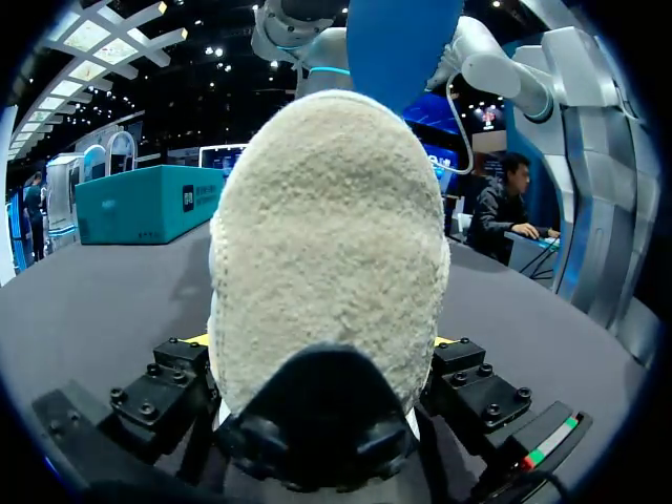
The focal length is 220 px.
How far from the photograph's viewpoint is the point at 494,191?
45.03 inches

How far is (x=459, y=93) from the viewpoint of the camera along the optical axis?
3.200m

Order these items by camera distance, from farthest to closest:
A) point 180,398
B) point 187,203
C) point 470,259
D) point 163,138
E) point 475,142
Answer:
point 163,138, point 475,142, point 187,203, point 470,259, point 180,398

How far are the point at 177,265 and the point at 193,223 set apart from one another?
0.746ft

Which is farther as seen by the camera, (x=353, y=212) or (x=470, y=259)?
(x=470, y=259)

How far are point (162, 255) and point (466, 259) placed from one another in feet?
1.639

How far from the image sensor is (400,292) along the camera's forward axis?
0.047m

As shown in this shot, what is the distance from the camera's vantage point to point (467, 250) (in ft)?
1.312

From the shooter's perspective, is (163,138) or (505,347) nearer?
(505,347)

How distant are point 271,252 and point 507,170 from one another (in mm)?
1679

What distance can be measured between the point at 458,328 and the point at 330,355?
164 mm

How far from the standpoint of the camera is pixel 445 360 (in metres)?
0.061

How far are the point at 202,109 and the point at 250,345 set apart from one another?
234.30 inches

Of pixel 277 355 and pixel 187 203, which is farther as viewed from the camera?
pixel 187 203

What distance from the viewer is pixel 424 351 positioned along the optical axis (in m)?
0.050

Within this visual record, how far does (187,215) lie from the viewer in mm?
395

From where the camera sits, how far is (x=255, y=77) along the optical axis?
3787 millimetres

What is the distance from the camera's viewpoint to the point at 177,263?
0.251 meters

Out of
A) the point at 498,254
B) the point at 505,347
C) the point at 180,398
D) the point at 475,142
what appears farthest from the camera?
the point at 475,142

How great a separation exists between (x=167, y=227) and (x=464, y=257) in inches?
21.05

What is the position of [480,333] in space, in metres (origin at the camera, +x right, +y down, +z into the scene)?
(0.128, 0.069, 0.147)

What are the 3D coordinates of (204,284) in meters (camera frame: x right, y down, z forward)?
(-0.132, 0.034, 0.207)

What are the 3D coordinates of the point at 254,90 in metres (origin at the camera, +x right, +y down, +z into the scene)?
(-1.730, -3.730, 3.960)
